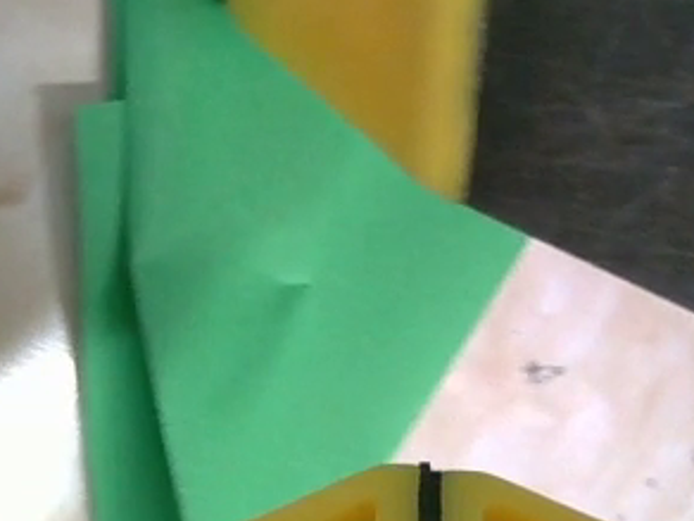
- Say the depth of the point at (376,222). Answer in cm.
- Roughly 14.0 centimeters.
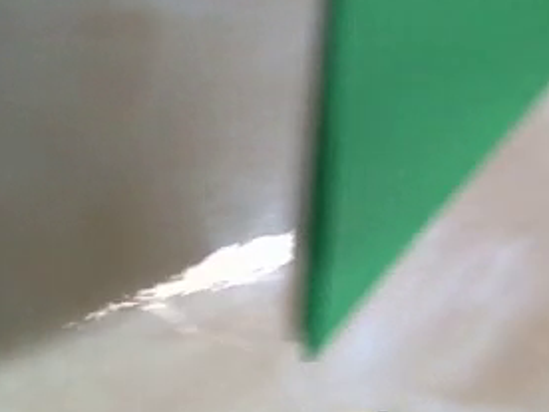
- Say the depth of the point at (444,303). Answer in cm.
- Roughly 13.9 centimeters.
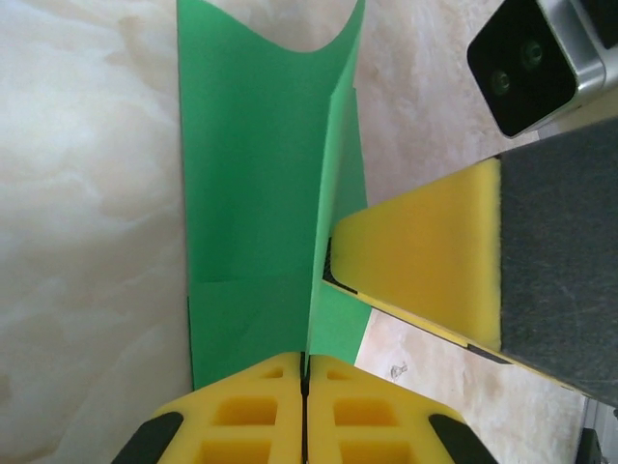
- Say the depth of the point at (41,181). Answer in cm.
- Roughly 8.8 centimeters.
